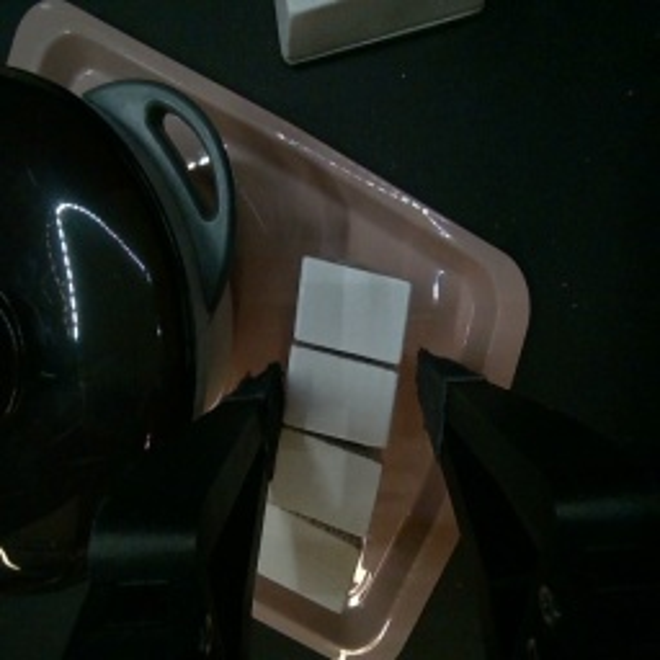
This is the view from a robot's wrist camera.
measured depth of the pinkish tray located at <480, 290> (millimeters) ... 163
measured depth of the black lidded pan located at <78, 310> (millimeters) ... 104
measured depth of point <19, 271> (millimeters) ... 101
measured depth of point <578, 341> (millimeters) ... 168
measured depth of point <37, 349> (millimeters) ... 104
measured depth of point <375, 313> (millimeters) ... 132
